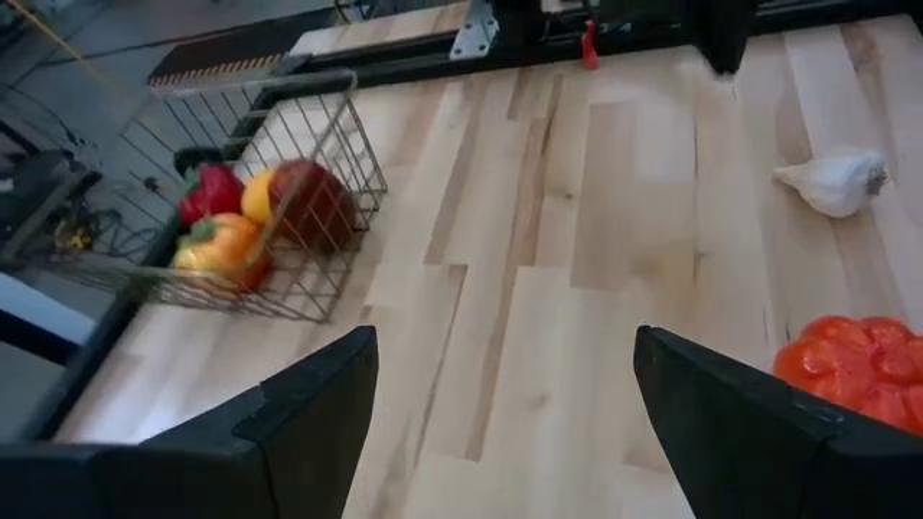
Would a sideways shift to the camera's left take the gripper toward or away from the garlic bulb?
Away from

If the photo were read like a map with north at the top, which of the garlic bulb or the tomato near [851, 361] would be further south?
The tomato

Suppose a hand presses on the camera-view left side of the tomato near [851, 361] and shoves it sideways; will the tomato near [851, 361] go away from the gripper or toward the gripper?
Away from the gripper

